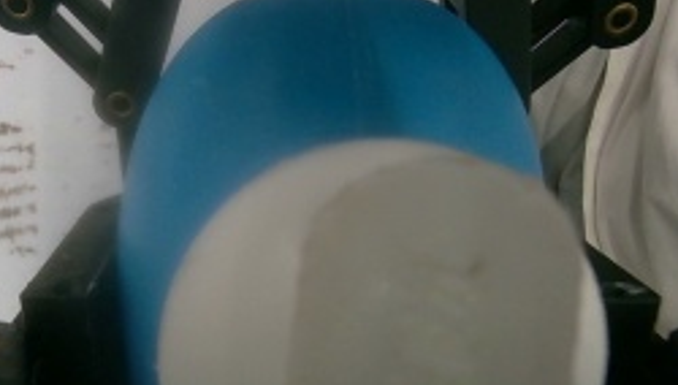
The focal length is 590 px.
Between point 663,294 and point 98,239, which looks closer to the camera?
point 98,239

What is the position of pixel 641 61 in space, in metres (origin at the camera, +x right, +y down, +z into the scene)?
(0.205, -0.090, 0.443)

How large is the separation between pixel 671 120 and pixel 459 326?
1.371ft

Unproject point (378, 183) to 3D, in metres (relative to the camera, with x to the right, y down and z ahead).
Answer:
(0.004, -0.001, 0.064)

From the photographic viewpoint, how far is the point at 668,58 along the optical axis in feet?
1.414

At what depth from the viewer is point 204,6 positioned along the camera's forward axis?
305 mm

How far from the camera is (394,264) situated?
0.062 meters

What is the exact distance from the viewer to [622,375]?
0.081m

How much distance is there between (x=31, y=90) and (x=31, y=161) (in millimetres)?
38

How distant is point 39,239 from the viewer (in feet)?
0.973

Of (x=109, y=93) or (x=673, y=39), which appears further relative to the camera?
(x=673, y=39)

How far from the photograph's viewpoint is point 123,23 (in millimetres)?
95

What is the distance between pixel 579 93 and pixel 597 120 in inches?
0.94

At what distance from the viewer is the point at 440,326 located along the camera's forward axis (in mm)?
63

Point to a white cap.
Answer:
[378,337]

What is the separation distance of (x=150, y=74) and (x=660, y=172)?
0.412 metres

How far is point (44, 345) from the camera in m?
0.068

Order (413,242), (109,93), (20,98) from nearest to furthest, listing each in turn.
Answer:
(413,242)
(109,93)
(20,98)
